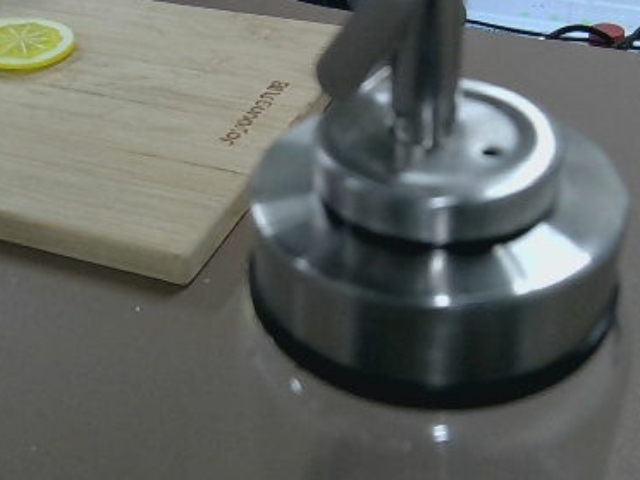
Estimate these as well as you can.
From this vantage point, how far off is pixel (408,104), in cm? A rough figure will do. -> about 10cm
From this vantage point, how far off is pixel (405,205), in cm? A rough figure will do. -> about 9cm
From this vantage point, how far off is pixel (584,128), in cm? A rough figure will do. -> about 43cm
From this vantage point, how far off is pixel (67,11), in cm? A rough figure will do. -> about 53cm
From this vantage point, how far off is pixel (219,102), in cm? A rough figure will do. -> about 43cm
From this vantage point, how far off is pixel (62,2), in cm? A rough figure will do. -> about 54cm
